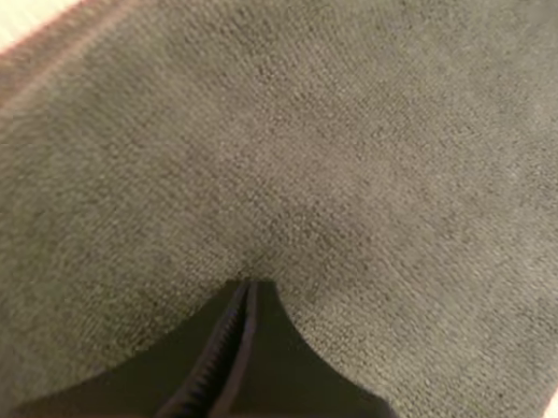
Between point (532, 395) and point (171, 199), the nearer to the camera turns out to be point (171, 199).
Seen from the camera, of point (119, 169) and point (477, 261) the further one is point (477, 261).
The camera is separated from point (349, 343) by 14cm.
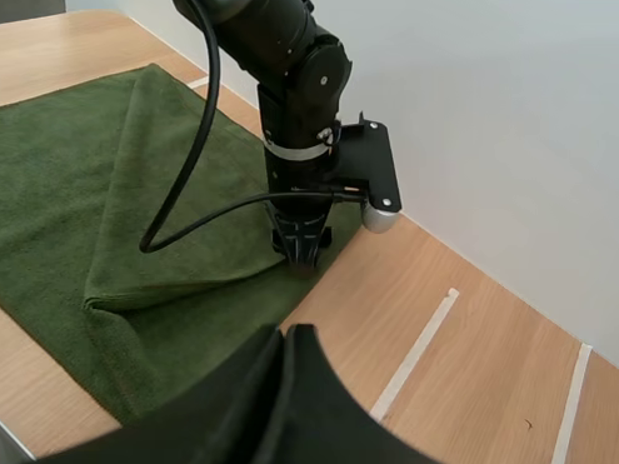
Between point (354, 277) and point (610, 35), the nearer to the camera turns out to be point (610, 35).
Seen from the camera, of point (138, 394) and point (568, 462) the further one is point (568, 462).
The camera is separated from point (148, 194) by 52cm.
